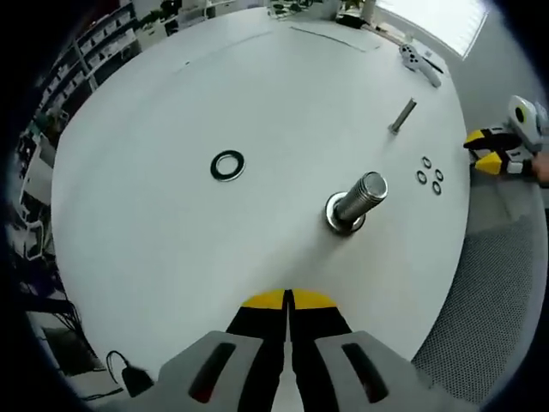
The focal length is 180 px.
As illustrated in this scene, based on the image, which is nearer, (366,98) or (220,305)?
(220,305)

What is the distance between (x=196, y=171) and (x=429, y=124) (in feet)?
1.22

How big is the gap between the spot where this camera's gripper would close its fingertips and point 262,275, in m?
0.03

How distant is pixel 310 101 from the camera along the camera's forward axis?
0.692 ft

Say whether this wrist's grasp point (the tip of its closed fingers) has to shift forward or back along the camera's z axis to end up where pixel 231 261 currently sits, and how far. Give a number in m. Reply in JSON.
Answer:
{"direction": "forward", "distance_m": 0.022}

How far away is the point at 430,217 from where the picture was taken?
0.541ft

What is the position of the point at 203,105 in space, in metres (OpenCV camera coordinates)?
(-0.113, -0.145, 0.206)

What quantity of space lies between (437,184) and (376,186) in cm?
17.5

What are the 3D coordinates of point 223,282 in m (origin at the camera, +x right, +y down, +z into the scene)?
(-0.052, 0.063, 0.140)

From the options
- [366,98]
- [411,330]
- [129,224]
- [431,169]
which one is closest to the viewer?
[411,330]

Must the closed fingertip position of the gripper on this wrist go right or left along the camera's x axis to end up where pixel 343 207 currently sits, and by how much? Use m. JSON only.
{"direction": "right", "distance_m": 0.046}

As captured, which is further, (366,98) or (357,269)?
(366,98)

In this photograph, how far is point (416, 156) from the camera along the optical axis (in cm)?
19.2

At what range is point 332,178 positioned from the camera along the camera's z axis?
0.17m

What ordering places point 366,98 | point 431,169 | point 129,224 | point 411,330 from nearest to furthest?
point 411,330
point 129,224
point 431,169
point 366,98

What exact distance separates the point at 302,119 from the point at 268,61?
179 mm

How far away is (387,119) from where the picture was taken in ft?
0.69

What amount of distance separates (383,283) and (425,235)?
7.9 cm

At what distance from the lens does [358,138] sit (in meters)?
0.19

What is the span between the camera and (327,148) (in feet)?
0.61

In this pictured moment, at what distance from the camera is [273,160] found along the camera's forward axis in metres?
0.18

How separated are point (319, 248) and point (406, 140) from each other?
19.8cm

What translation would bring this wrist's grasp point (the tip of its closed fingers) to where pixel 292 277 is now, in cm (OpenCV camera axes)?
(0.9, 0.7, 1.9)

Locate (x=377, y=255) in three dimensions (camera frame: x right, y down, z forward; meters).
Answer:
(0.087, 0.044, 0.151)

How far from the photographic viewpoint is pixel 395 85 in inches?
10.07

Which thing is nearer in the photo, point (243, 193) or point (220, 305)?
point (220, 305)

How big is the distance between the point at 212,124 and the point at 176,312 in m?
0.21
